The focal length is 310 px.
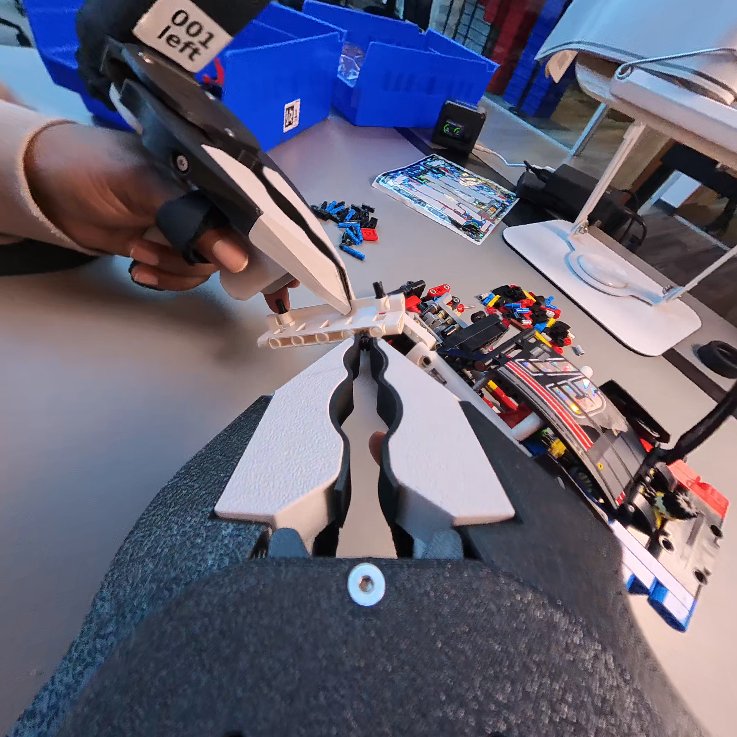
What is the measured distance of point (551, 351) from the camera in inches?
7.17

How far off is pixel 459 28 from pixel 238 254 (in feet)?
19.977

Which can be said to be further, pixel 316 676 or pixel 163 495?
pixel 163 495

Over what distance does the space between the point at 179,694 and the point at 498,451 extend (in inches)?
2.81

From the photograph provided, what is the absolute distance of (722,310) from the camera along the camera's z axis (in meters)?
1.949

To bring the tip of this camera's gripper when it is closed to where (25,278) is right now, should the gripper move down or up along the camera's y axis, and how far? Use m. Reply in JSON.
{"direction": "up", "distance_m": 0.049}

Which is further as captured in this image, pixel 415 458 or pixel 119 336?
pixel 119 336

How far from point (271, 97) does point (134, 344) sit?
1.079 feet

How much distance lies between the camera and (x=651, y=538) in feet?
0.496

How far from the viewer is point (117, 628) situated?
48mm

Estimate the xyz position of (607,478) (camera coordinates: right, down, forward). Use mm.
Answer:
(113, 52, 146)

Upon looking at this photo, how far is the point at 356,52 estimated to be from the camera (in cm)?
56.3

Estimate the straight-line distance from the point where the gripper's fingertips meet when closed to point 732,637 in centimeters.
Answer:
26.9

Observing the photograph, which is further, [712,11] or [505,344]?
[712,11]

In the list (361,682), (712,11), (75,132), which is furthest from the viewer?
(712,11)

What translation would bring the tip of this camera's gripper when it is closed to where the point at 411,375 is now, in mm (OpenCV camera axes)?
(15, 17, -47)

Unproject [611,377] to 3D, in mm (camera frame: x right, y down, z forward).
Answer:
(225, 8, 286)

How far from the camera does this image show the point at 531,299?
0.317 m

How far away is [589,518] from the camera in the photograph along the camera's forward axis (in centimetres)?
6.3

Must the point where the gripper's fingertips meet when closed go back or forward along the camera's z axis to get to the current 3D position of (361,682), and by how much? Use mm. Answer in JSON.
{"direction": "back", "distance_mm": 112}

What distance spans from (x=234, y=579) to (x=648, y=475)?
202mm

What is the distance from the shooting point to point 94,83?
6.43 inches

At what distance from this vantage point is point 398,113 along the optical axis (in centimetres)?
52.8

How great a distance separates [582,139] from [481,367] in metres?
4.275

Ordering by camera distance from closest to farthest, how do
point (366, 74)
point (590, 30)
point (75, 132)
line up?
point (75, 132), point (590, 30), point (366, 74)

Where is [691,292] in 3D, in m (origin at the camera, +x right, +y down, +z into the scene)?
(2.078, -0.490, 1.987)

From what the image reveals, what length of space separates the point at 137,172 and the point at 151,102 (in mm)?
36
